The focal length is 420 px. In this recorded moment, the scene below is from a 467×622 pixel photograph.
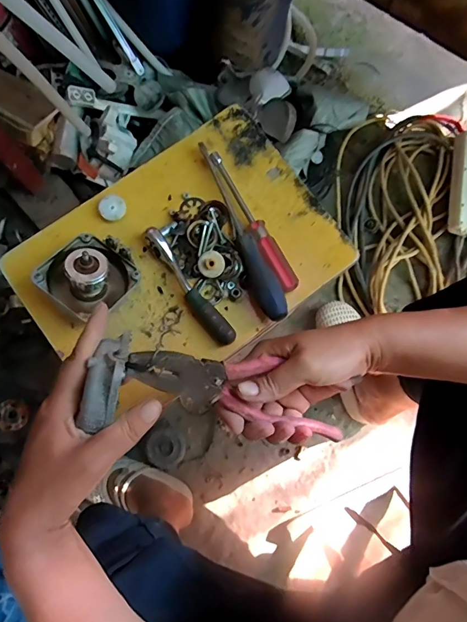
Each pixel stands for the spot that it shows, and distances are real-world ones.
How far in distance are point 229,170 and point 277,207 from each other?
0.070 meters

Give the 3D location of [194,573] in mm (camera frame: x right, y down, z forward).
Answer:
(-39, 265, 418)

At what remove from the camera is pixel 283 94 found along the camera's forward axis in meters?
0.856

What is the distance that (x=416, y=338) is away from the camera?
35.1cm

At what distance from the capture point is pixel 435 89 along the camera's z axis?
3.819 feet

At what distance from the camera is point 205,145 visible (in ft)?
1.614

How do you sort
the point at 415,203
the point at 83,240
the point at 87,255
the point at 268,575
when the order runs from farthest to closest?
the point at 415,203
the point at 268,575
the point at 83,240
the point at 87,255

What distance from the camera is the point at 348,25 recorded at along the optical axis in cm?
108.6

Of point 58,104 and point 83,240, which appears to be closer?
point 83,240

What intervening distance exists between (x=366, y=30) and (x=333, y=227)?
0.934 meters

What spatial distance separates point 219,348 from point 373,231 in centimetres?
64.1

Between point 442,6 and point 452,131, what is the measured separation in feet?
0.876

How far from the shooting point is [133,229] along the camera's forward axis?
1.535ft

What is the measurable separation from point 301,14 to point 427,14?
13.18 inches

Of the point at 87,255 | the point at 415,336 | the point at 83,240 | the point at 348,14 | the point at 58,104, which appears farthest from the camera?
the point at 348,14

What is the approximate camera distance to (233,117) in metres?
0.499

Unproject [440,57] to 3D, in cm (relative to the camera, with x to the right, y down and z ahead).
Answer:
(52.0, -63.8, 109.5)

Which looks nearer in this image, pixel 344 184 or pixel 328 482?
pixel 328 482

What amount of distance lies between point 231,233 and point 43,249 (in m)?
0.208

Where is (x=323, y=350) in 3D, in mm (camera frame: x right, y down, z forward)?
(71, 31, 332)

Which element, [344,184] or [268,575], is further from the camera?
[344,184]

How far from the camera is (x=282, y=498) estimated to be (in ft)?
2.694

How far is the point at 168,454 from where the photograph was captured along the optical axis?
0.819 meters
